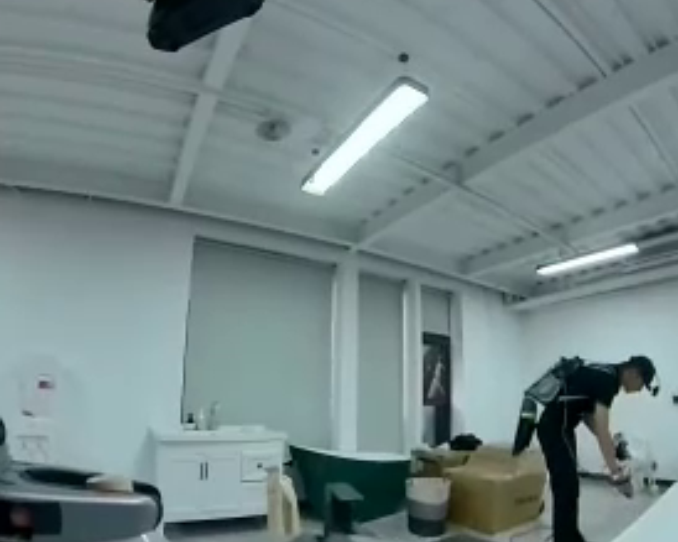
[request] Is it more than 4 feet from the camera to the surface at [553, 147]?
[reply] Yes.
[request] Need depth of the surface at [95, 533] from the camera. Report lengths in feet. Reply in plain English.
[reply] Estimated at 0.5 feet.
[request] How far from the camera would you say the surface at [134, 256] is? Report lengths in feet. Reply in plain English.
[reply] Maybe 9.7 feet.
[request] Tell me the distance from the viewpoint to the surface at [647, 402]. Report lengths in feet. Reply in plain English.
[reply] That's 11.0 feet.
